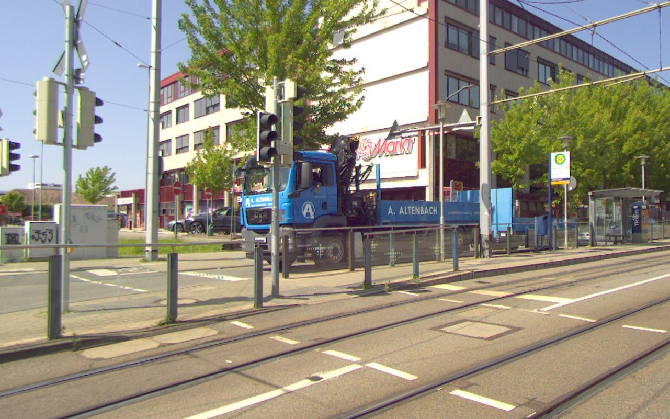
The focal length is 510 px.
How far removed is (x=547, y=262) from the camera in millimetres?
14332

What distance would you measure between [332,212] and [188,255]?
18.0 feet

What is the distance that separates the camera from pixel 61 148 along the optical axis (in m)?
7.47

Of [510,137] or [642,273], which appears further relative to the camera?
[510,137]

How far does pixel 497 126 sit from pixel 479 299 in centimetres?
2079

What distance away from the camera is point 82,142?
787 centimetres

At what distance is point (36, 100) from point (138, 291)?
3.38 meters

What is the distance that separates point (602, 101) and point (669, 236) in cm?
1424

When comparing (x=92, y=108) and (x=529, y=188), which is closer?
(x=92, y=108)

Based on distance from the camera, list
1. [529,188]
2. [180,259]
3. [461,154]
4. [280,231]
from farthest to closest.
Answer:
[461,154] → [529,188] → [180,259] → [280,231]

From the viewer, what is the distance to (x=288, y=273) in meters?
10.9

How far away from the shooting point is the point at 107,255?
15.8 meters

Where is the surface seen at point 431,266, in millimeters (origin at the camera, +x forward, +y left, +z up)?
(11907, -2250, -1277)

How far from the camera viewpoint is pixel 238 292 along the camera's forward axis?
9012mm

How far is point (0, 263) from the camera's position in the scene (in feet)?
43.8

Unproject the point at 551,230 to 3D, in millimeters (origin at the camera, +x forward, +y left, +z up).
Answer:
(19801, -8423, -775)

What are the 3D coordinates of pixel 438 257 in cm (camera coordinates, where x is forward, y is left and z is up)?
(1416, -286, -127)

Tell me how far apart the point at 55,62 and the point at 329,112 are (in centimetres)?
919

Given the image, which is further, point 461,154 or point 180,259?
point 461,154

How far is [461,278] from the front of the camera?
1129 cm

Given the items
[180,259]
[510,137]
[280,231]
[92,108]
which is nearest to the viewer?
[92,108]

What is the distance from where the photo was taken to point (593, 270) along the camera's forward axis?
12.6 metres

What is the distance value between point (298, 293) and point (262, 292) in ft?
2.05
